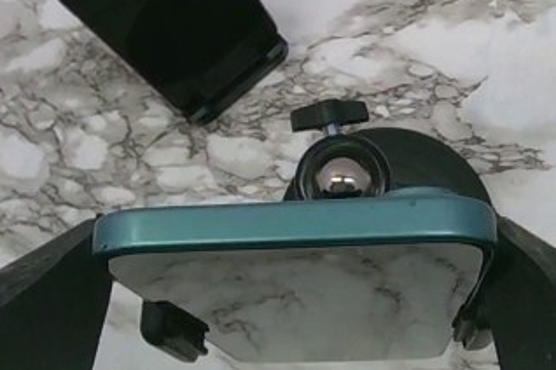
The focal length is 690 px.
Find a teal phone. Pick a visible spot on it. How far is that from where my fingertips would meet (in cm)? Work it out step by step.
Where the fingertips would meet: pixel (294, 237), depth ≈ 14.9 cm
Teal phone: pixel (340, 278), depth ≈ 13.1 cm
Forward = object depth − fingertip depth = 13.1 − 14.9 = -1.8 cm
Right of the fingertips ≈ 0.9 cm
Down from the fingertips ≈ 0.5 cm
Distance = √(forward² + right² + down²) = √((-1.8)² + 0.9² + 0.5²) = 2.1 cm
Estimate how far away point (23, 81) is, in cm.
42.1
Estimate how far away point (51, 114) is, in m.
0.412
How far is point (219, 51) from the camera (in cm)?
35.9
